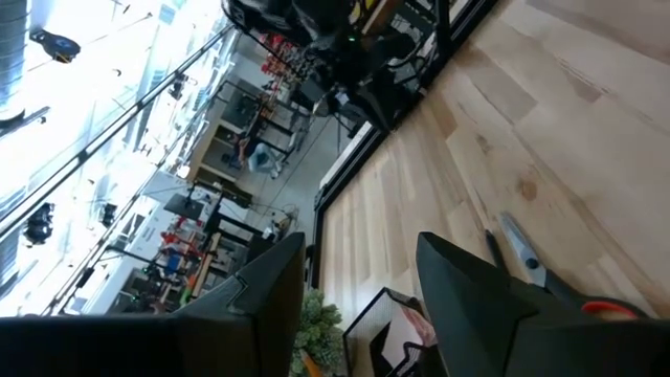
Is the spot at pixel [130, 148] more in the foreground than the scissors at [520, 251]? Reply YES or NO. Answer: NO
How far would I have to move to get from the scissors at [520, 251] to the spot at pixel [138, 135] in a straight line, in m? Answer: 5.54 meters
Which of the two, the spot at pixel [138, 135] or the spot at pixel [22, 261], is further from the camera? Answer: The spot at pixel [138, 135]
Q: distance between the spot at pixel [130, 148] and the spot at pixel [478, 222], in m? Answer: 5.46 meters
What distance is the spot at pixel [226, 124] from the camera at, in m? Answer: 5.49 meters
